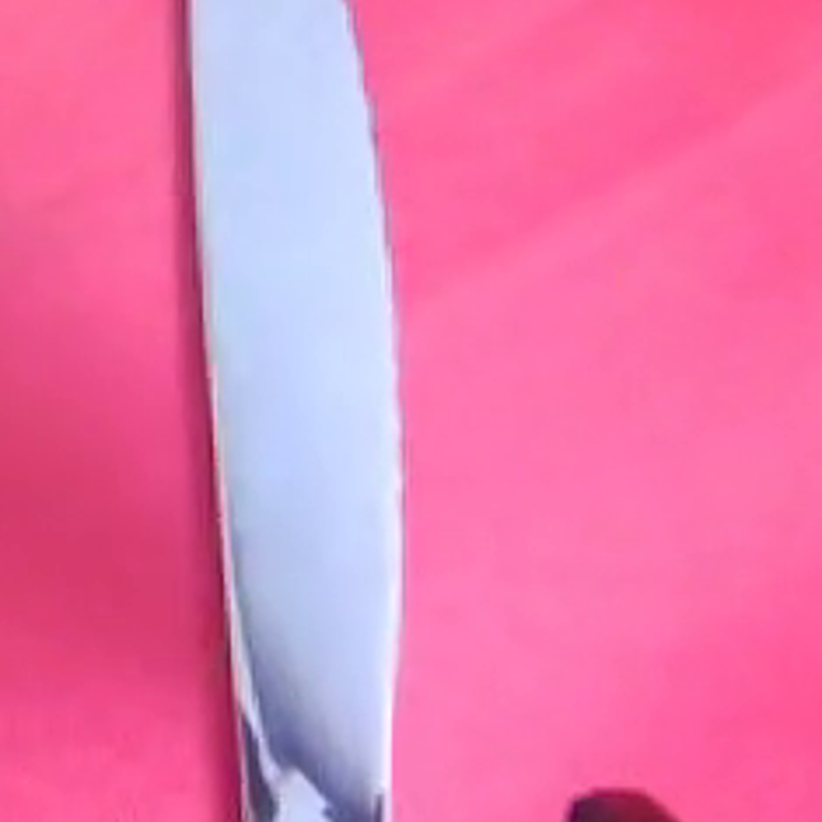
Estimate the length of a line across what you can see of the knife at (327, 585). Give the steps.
Actual size ≈ 1.6 cm
Edges: (224, 593), (398, 580)
Size in pixels = sqrt((398 - 224)^2 + (593 - 580)^2) = 174 px
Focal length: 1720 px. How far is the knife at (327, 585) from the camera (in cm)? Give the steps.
Distance from the camera = focal length * actual size / size in pixels = 1720 * 1.6 / 174 = 15.8 cm
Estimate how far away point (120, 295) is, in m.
0.158
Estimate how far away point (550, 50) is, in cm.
16.4
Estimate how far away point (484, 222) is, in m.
0.161
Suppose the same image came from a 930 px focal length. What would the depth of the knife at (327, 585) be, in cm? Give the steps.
Distance from the camera = focal length * actual size / size in pixels = 930 * 1.6 / 174 = 8.6 cm
